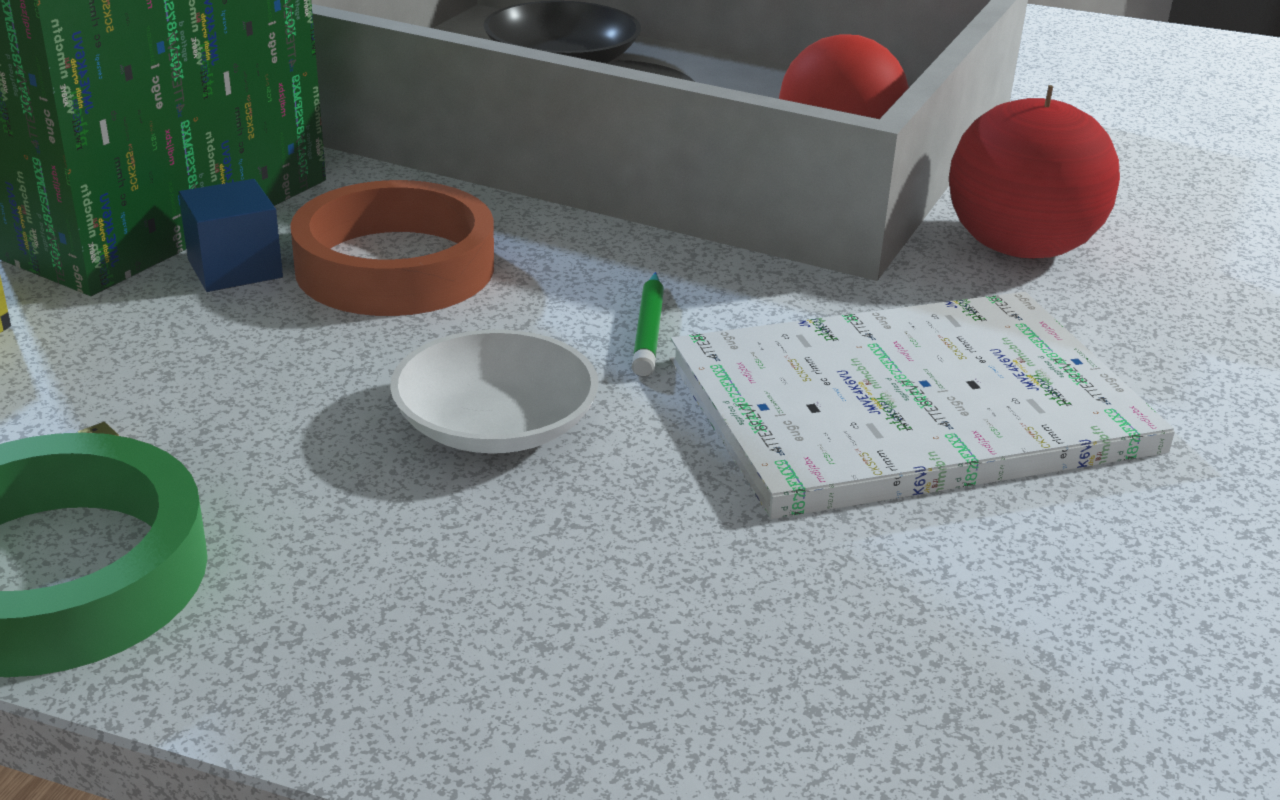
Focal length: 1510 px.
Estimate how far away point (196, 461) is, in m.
0.577
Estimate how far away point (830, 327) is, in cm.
65.9
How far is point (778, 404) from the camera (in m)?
0.605
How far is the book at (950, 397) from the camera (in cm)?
64.3
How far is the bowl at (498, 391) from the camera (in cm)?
58.9
